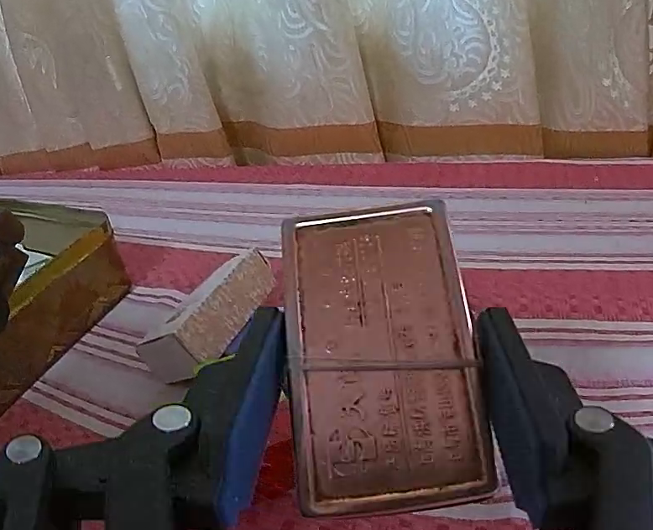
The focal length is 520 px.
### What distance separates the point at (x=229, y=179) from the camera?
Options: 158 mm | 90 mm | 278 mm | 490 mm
490 mm

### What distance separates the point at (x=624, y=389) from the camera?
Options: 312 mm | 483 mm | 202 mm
202 mm

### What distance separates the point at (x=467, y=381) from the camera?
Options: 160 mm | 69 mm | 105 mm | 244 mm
105 mm

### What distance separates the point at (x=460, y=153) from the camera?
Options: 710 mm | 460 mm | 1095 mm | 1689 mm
460 mm

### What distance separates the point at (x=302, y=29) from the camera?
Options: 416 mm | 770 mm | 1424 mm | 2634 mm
416 mm

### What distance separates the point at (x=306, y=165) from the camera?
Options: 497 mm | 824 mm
497 mm

